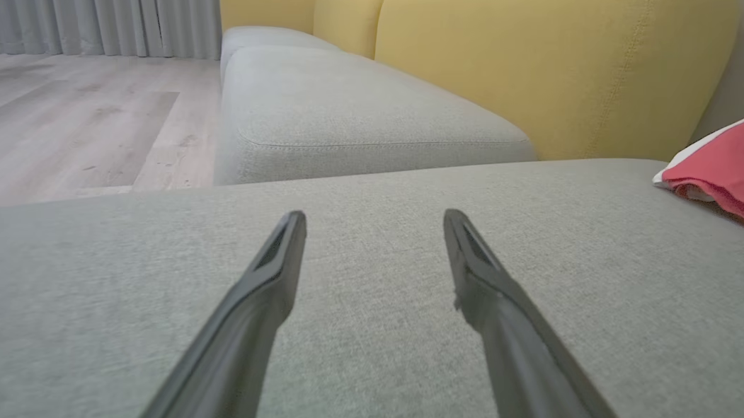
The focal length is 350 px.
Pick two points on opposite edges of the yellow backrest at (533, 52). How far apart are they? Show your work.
Actual size ≈ 110.0 cm
Opposite edges: (375, 52), (729, 54)
Size in the image = √((729 − 375)² + (54 − 52)²) = 354 px
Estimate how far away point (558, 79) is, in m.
0.654
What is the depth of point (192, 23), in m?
2.964
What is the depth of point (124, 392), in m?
0.112
